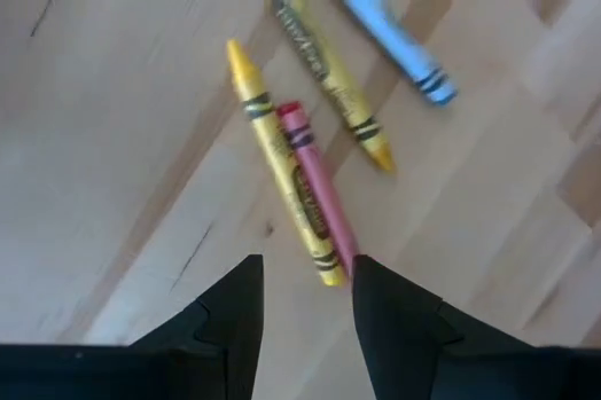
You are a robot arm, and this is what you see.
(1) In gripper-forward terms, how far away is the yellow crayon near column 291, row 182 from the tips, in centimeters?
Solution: about 2.6cm
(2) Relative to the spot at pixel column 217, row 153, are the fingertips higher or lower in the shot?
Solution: lower
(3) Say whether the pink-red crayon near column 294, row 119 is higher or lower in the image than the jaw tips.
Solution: higher
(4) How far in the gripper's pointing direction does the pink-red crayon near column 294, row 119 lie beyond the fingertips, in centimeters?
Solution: about 2.7cm
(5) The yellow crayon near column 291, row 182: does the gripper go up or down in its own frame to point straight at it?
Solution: up
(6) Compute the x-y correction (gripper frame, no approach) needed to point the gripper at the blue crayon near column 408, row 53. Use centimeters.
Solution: 3.5cm to the right / 6.2cm up
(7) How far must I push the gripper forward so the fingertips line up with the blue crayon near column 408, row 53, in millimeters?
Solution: about 41mm
